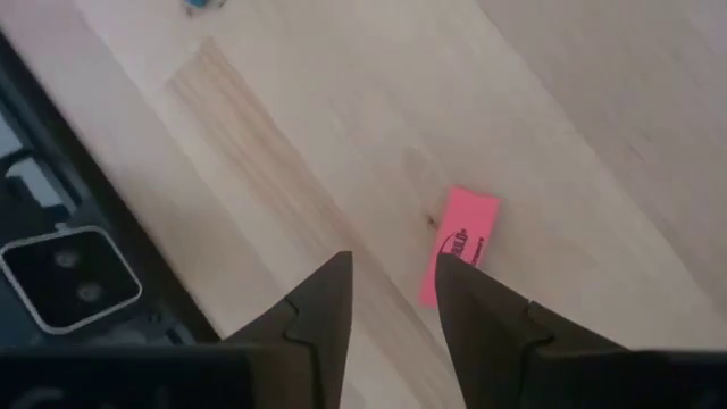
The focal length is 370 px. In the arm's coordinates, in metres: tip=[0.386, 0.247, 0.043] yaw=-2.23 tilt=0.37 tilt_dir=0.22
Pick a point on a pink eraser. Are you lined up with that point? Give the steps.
Pink eraser: pixel (461, 241)
Going straight down, the gripper lands at: (419, 234)
Error right in the image ≈ 0.017 m
Error up in the image ≈ -0.001 m
Image right, in the arm's axes = (cos(yaw), sin(yaw)) = (cos(-2.23), sin(-2.23)) = (-0.612, -0.790)
Image up, in the arm's axes = (-sin(yaw), cos(yaw)) = (0.790, -0.612)
Move = error right · image right + error up · image up = 0.017 · (-0.612, -0.790) + (-0.001) · (0.790, -0.612) = (-0.011, -0.013) m
New position = tip + move = (0.386, 0.247) + (-0.011, -0.013) = (0.375, 0.234) m
Length of the move = √((-0.011)² + (-0.013)²) = 0.017 m
Lined up (within 0.02 m)? 0.017 < 0.02, so yes
